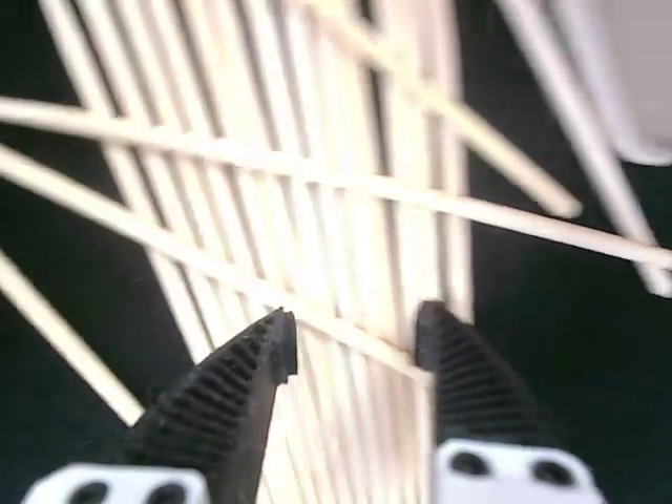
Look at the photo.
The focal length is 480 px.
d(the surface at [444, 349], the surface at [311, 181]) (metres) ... 0.06
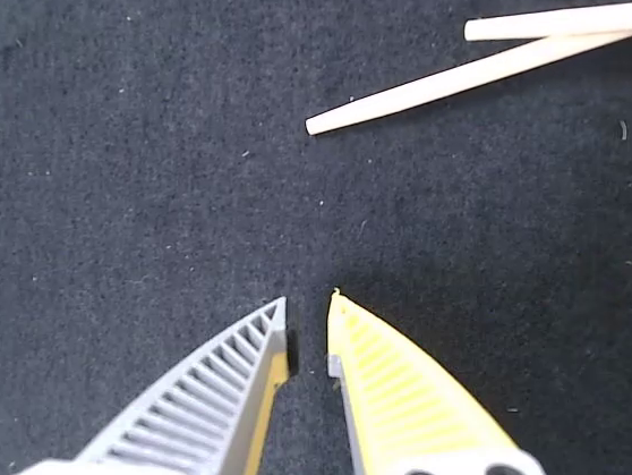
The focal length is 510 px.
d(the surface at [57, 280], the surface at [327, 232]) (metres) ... 0.08
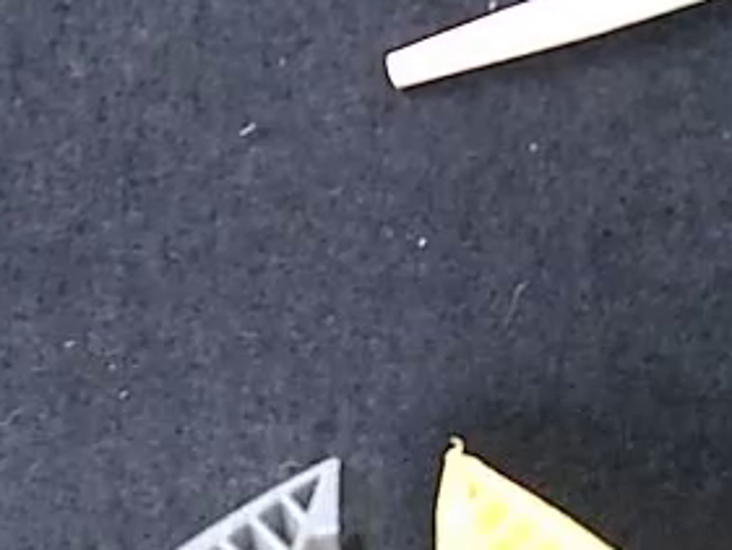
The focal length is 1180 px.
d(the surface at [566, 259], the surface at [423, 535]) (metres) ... 0.03
